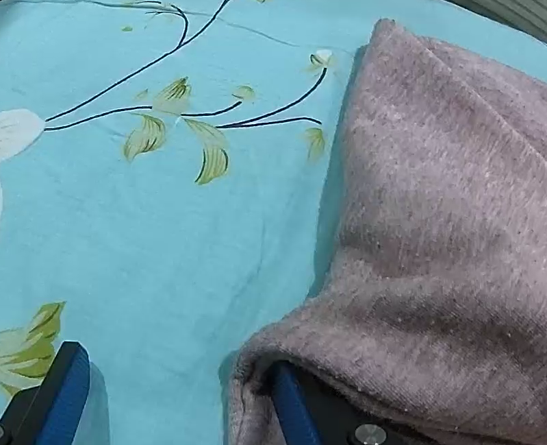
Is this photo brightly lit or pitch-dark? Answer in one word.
Bright
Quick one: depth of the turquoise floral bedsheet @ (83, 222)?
132 mm
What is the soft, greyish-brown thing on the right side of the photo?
A piece of fabric or clothing
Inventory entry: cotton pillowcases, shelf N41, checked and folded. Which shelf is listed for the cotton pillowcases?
Shelf N41
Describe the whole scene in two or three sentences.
A greyish-brown piece of fabric lies on a turquoise sheet printed with leaves and dark, curving stems. Two dark blue and black gripper fingers reach in from the bottom edge, and one of them is partly under the fabric.
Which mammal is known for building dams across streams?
The beaver
